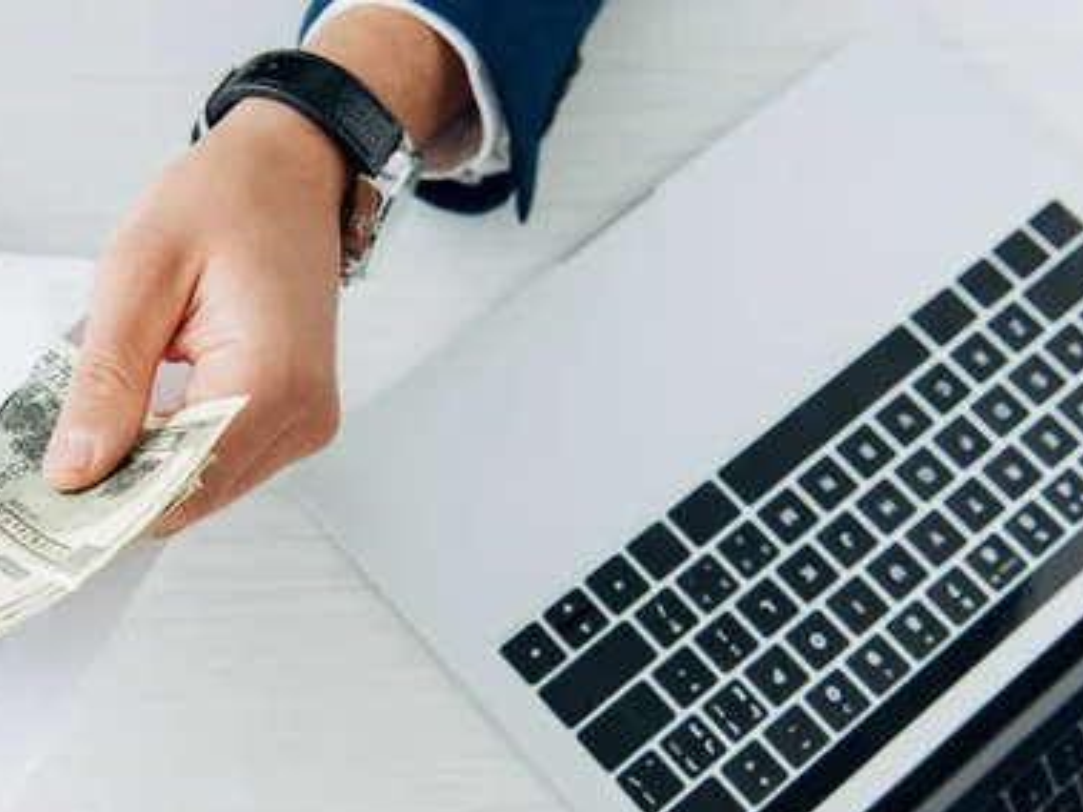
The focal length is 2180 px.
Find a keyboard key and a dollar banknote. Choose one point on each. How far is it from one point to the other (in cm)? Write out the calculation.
Keyboard key: pixel (824, 416), depth ≈ 78.6 cm
Dollar banknote: pixel (30, 521), depth ≈ 68.4 cm
Gap across the image ≈ 28.0 cm
Depth gap = 78.6 - 68.4 = 10.2 cm
Total distance = √(gap across the image² + depth gap²) = √(28.0² + 10.2²) = 29.8 cm
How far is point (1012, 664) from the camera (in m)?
0.761
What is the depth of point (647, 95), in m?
0.837
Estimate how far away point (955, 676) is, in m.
0.758
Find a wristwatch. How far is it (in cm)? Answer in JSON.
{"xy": [344, 130], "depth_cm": 76.3}
